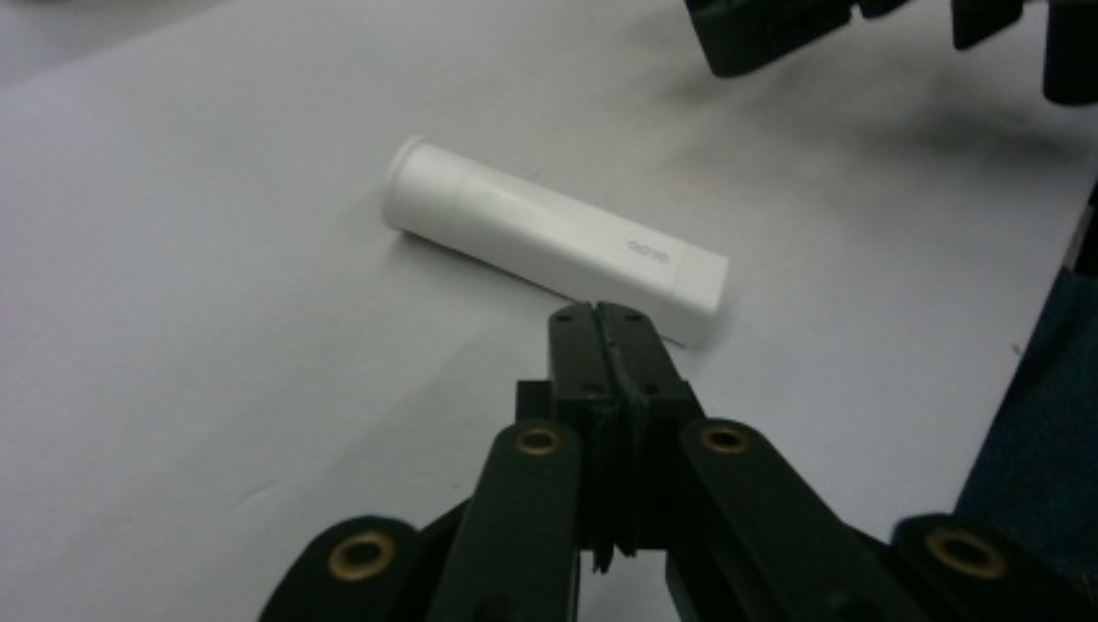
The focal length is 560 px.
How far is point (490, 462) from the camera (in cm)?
6.5
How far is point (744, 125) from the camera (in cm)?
20.3
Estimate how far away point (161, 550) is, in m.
0.113
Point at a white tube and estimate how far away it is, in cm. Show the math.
Position in the image: (524, 226)
Opposite edges: (390, 175), (717, 306)
Size in the image = sqrt((717 - 390)^2 + (306 - 175)^2) = 352 px
True size: about 8.7 cm
Depth = focal length * true size / size in the image = 560 * 8.7 / 352 = 13.8 cm
